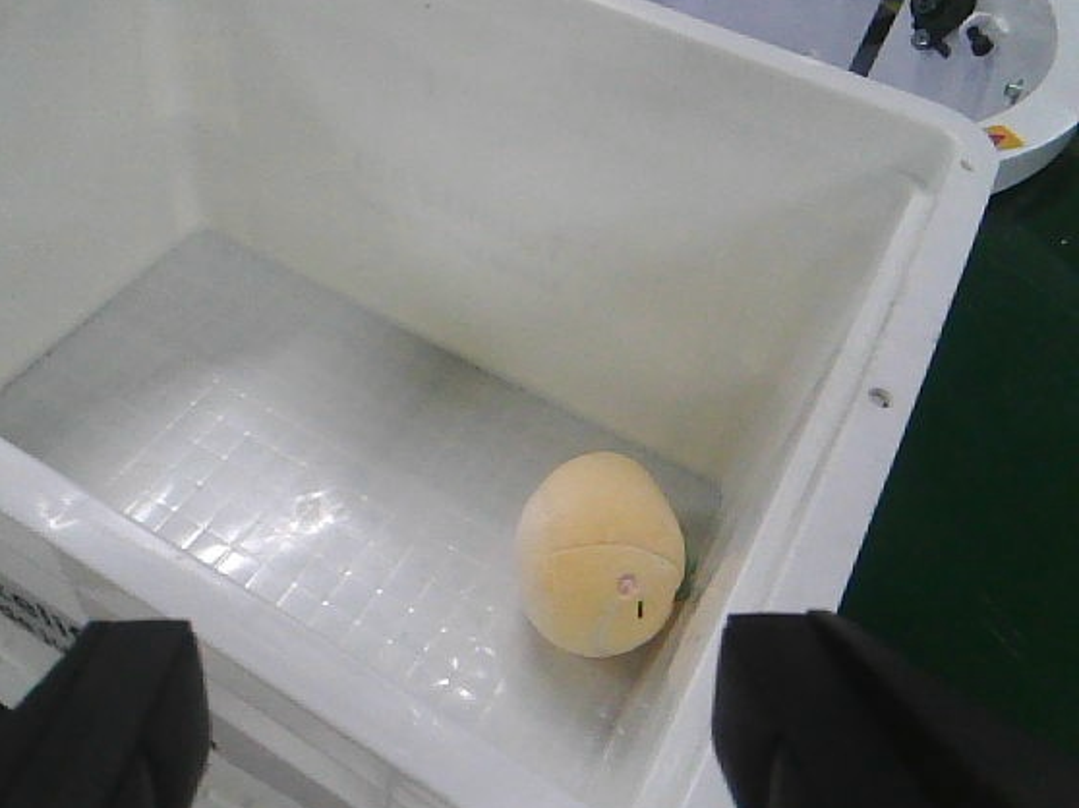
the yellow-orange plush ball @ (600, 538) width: 6.6 cm
